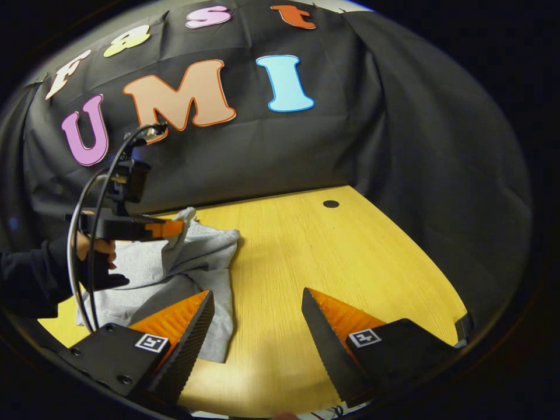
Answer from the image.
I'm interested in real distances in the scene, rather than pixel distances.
### How far is the point at (235, 263) from the point at (306, 211)?
Approximately 290 mm.

### How far is the point at (312, 344) from the point at (338, 217)?
Approximately 390 mm.

### How far is the point at (385, 310) from the point at (353, 170)?
Approximately 610 mm.

### Of the point at (353, 170) and the point at (312, 344), which has the smaller depth?
The point at (312, 344).

### Is the point at (235, 263) or the point at (338, 217) the nearer one?
The point at (235, 263).

### Which of the two, the point at (385, 310) or the point at (362, 233), is further from the camera?
The point at (362, 233).

### how far away is the point at (306, 211) from the camera in this shot
Approximately 580 mm.

